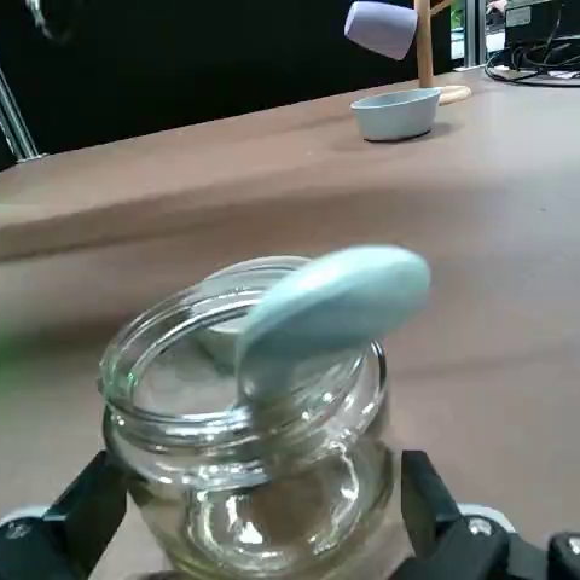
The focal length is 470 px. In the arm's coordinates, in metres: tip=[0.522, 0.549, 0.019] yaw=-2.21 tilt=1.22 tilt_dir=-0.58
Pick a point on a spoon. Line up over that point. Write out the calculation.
Spoon: pixel (329, 302)
Spot straight below the gripper: (267, 455)
Error right in the image ≈ 0.029 m
Error up in the image ≈ -0.005 m (as if seen from straight overhead; perspective puts the point's pixel above the landing spot)
Image right, in the arm's axes = (cos(yaw), sin(yaw)) = (cos(-2.21), sin(-2.21)) = (-0.597, -0.803)
Image up, in the arm's axes = (-sin(yaw), cos(yaw)) = (0.803, -0.597)
Move = error right · image right + error up · image up = 0.029 · (-0.597, -0.803) + (-0.005) · (0.803, -0.597) = (-0.021, -0.020) m
New position = tip + move = (0.522, 0.549) + (-0.021, -0.020) = (0.501, 0.529) m
Distance to move = √((-0.021)² + (-0.020)²) = 0.029 m
Lined up before the move (within 0.02 m)? 0.029 ≥ 0.02, so no
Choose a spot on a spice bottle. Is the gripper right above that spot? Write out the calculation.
Spice bottle: pixel (245, 477)
Spot straight below the gripper: (267, 455)
Error right in the image ≈ 0.000 m
Error up in the image ≈ -0.029 m
Image right, in the arm's axes = (cos(yaw), sin(yaw)) = (cos(-2.21), sin(-2.21)) = (-0.597, -0.803)
Image up, in the arm's axes = (-sin(yaw), cos(yaw)) = (0.803, -0.597)
Move = error right · image right + error up · image up = 0.000 · (-0.597, -0.803) + (-0.029) · (0.803, -0.597) = (-0.023, 0.017) m
New position = tip + move = (0.522, 0.549) + (-0.023, 0.017) = (0.499, 0.566) m
Distance to move = √((-0.023)² + 0.017²) = 0.029 m
Lined up (within 0.02 m)? 0.029 ≥ 0.02, so no
